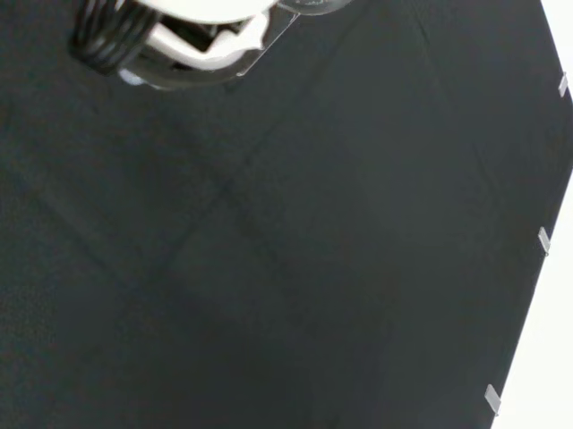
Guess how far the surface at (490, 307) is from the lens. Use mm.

687 millimeters

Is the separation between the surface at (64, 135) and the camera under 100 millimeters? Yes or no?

no

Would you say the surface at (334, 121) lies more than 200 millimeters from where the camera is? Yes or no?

yes

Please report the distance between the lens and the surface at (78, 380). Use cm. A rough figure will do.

31 centimeters

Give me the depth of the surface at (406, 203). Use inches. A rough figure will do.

22 inches

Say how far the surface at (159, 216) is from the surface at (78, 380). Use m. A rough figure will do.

0.11 meters

